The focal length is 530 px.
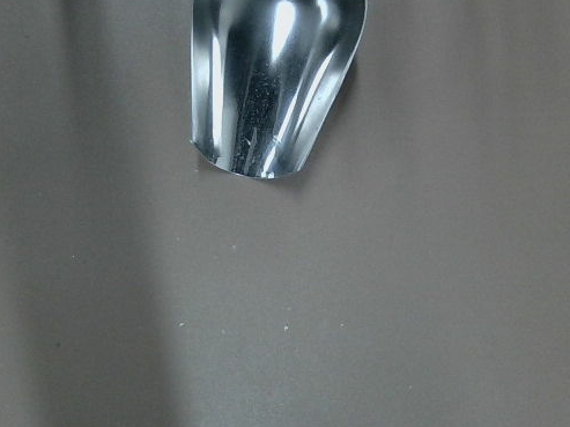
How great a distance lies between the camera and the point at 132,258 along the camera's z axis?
33.8cm

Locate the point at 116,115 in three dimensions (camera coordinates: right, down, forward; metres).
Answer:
(-0.105, -0.061, 0.330)

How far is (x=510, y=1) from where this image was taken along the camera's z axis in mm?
341

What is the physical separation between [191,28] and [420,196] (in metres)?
0.179

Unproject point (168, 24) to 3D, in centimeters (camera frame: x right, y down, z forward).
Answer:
(-7.2, -11.6, 32.7)

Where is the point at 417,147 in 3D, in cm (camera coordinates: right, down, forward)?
(8.5, -4.2, 34.5)

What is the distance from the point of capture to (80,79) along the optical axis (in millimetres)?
326

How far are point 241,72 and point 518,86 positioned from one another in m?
0.179

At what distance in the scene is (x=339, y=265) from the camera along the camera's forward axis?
13.70 inches

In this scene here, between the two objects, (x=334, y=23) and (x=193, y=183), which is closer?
(x=334, y=23)

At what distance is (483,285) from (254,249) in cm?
15.3

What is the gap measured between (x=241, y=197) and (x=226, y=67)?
0.081 meters

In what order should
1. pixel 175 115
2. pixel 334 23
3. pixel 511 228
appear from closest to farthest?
pixel 334 23
pixel 175 115
pixel 511 228

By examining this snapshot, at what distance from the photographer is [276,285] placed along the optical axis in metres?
0.346

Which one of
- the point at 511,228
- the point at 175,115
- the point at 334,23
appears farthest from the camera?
the point at 511,228

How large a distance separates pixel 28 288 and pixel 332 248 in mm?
194

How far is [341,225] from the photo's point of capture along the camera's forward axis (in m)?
0.346

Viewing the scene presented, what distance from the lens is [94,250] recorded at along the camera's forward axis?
1.102ft

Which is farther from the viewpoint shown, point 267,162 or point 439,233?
point 439,233

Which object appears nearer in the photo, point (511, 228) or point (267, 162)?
point (267, 162)

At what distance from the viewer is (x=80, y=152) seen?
33.0 cm

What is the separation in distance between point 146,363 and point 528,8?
335 millimetres

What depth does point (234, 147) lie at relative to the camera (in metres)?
0.322
